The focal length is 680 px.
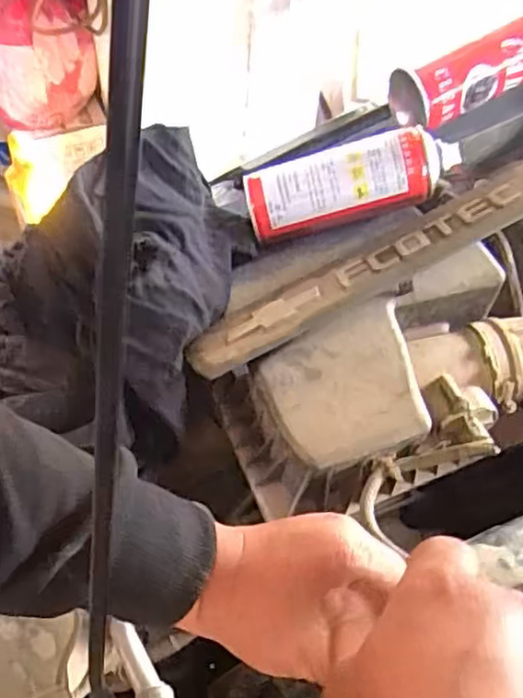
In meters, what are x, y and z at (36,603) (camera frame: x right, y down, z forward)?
(-0.117, 0.133, 0.330)

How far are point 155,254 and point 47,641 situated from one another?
1.018 feet

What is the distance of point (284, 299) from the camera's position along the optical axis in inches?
22.55

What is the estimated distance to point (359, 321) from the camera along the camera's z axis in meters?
0.555

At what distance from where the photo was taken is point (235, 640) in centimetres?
35.5

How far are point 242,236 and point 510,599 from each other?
1.427 feet

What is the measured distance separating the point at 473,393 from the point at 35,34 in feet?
4.640

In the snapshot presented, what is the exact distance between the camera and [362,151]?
0.620 metres

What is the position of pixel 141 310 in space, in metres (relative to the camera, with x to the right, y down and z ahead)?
(-0.095, -0.028, 0.530)

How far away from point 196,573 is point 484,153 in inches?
21.68

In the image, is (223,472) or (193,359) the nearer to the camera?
(193,359)

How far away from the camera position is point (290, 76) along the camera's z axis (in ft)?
5.536

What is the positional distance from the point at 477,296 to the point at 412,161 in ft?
0.429

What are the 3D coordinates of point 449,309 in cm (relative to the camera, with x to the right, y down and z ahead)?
(15.5, -2.9, 59.5)

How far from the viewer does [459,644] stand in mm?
239

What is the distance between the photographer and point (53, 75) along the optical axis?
167.4cm

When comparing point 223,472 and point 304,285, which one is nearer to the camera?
point 304,285

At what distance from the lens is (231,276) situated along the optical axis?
626mm

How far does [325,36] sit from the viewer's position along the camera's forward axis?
5.334 feet
